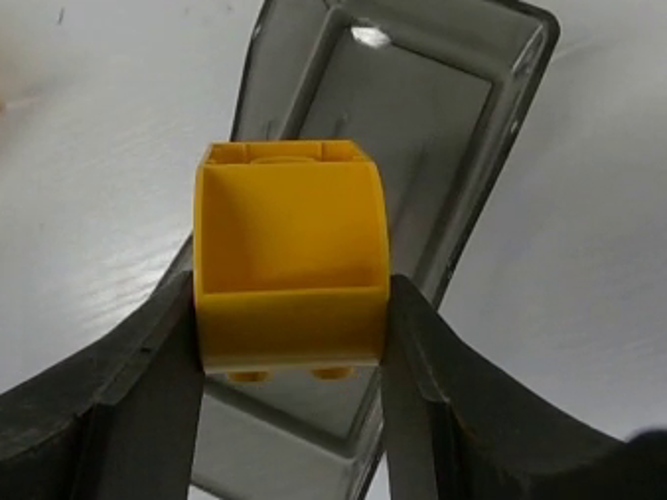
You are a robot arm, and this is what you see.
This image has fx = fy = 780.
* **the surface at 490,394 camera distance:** 3.5 inches.
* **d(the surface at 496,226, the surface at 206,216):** 6.3 inches.
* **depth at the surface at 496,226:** 10.7 inches.
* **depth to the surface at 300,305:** 5.1 inches.
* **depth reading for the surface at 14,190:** 11.6 inches.
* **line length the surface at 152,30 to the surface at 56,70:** 1.6 inches.
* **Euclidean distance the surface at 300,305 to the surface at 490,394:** 1.9 inches.
